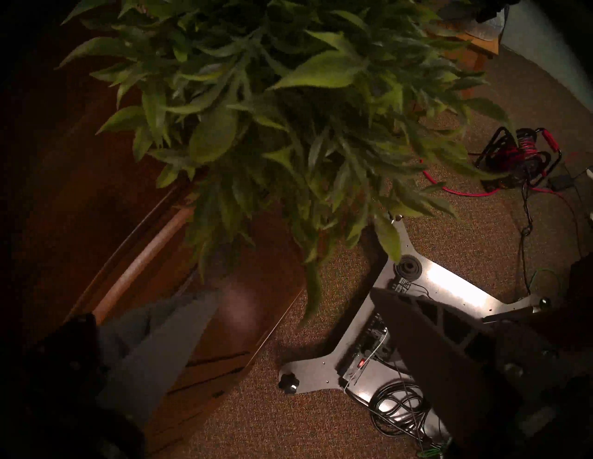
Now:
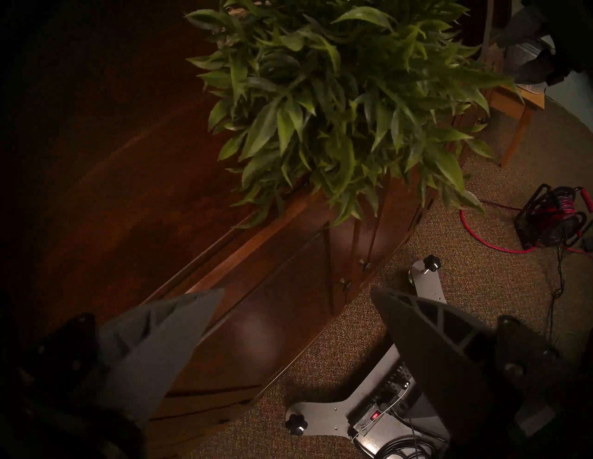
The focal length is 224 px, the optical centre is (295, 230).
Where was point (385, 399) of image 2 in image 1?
[368, 345]
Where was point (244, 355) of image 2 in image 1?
[221, 321]
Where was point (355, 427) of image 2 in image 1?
[344, 377]
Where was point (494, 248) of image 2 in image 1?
[456, 194]
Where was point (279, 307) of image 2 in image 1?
[246, 268]
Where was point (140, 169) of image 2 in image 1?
[84, 150]
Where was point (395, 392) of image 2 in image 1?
[376, 337]
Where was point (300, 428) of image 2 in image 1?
[293, 386]
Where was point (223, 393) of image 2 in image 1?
[209, 363]
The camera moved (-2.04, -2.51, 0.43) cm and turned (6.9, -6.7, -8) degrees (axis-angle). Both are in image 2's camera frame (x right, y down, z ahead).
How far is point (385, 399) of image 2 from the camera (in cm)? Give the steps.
Match in image 1: (368, 345)
Lens distortion: too large to triangulate
Depth ≈ 57.7 cm
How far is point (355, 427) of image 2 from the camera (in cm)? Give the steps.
Match in image 1: (344, 377)
Lens distortion: too large to triangulate
Depth ≈ 55.5 cm
